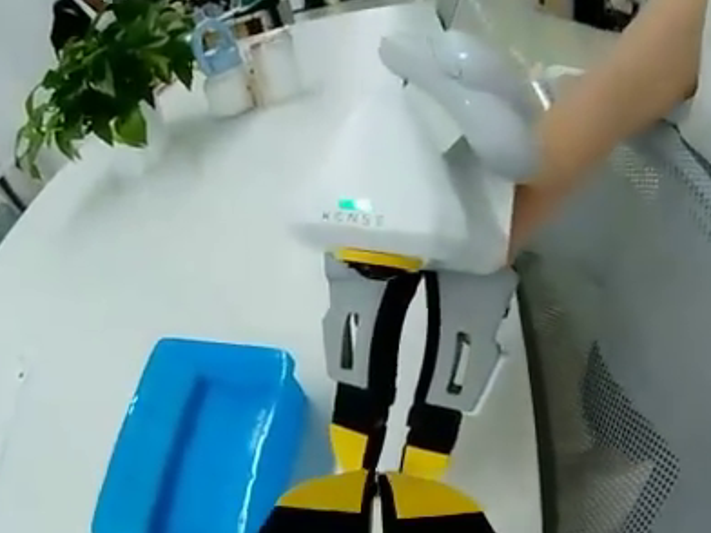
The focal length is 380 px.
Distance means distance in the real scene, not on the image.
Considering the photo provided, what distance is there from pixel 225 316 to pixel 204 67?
20.40 inches

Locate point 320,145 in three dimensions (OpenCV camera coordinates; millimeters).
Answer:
(-51, -169, 520)

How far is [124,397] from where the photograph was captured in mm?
300

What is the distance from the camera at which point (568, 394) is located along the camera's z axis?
232 mm

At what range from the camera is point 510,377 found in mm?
243

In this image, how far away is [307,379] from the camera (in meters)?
0.279

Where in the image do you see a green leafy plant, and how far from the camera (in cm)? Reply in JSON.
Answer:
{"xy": [109, 78], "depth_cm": 43.5}

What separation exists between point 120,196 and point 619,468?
0.766m

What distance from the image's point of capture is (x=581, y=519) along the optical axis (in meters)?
0.171

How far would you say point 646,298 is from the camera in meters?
0.196

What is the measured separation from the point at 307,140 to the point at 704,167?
493 mm

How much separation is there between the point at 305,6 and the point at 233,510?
5659 mm

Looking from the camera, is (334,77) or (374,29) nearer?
(334,77)

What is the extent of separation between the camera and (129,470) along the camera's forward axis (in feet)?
0.684

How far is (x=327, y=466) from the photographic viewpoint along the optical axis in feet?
0.751

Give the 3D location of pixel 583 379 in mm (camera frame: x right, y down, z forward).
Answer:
(161, 80, 230)

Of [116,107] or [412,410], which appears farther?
[116,107]

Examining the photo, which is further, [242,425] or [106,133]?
[106,133]
